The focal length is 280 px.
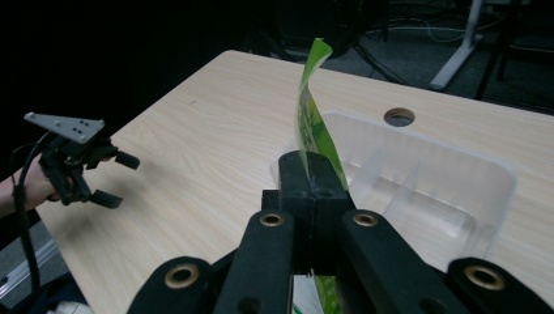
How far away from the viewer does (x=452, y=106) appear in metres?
0.47

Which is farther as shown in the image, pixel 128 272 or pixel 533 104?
pixel 533 104

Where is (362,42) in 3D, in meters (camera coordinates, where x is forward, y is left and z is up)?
(1.965, -0.603, 0.801)

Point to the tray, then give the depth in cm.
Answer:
(431, 177), 35.3 cm

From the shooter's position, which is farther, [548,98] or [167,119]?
[548,98]

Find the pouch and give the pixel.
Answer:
[314,131]

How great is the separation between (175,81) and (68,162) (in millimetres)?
1040

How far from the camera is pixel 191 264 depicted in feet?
0.20

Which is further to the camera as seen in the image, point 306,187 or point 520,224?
point 520,224

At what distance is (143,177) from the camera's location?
1.793 ft

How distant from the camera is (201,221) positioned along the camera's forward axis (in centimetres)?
44.1

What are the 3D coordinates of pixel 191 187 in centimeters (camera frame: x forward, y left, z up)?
(49.5, 14.7, -5.2)

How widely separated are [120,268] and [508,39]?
4.119 feet

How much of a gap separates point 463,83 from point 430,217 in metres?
1.44

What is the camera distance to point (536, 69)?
4.453ft

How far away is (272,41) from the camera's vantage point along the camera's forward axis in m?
1.78

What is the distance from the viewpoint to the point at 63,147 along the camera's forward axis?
39.8 cm

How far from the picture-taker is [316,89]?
59.8 centimetres

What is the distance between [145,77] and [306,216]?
1338 mm
